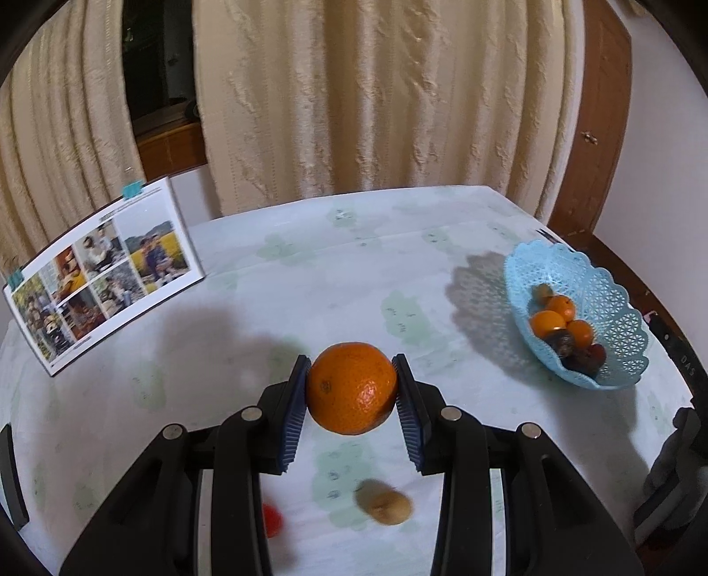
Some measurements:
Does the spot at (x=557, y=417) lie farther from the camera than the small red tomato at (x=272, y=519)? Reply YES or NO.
YES
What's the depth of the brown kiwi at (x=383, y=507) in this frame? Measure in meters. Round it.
The brown kiwi at (x=383, y=507) sits about 0.13 m away.
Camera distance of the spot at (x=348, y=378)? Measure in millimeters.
Depth: 93 mm.
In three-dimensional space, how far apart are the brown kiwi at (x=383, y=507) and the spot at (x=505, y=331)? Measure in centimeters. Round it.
~21 cm
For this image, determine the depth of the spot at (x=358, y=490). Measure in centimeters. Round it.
The depth is 16 cm.
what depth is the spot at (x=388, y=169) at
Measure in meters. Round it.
It's about 0.68 m away.
